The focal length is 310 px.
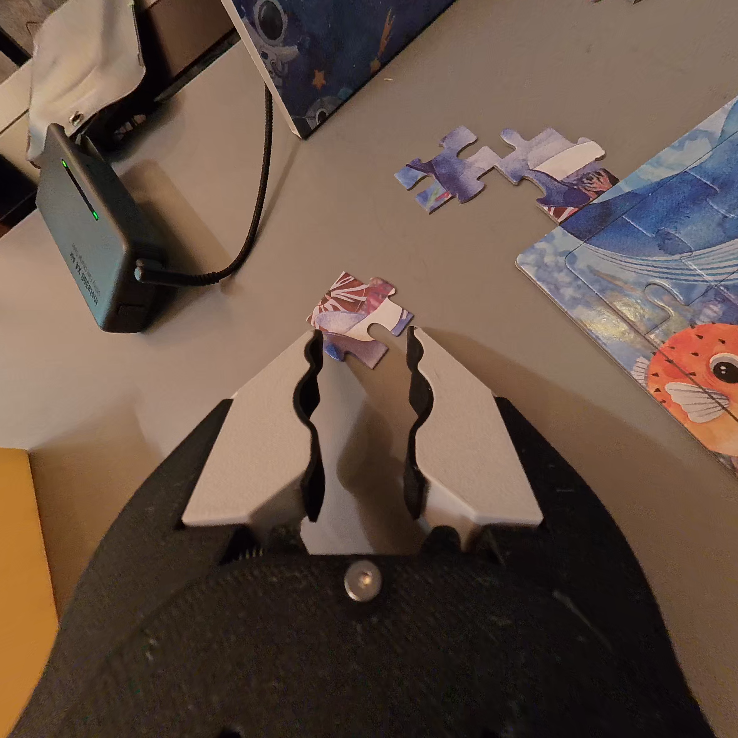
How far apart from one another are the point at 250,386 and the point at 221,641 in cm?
6.8

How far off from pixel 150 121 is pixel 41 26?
0.190m

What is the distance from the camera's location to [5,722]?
4.88 inches

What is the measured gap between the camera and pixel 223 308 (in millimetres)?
181

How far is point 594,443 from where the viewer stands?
0.125 m

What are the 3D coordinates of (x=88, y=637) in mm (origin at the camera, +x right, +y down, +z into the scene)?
(-42, 41, 47)

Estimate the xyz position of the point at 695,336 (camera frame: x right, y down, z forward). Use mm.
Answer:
(132, -13, 126)

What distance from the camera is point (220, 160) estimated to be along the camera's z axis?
0.209 meters

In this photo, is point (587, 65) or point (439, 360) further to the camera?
point (587, 65)

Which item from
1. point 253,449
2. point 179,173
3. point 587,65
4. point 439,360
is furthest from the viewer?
point 179,173

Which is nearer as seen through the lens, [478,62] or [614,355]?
[614,355]

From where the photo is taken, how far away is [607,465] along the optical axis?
4.83 inches

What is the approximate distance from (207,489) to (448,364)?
81mm

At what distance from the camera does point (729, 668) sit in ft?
0.335

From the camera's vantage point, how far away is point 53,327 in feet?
0.678

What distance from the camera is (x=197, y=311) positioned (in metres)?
0.184

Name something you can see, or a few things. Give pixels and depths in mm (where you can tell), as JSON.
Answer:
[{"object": "space-print box", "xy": [339, 59], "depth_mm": 178}, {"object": "black cable", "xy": [260, 200]}]

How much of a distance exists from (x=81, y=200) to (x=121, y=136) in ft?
0.353
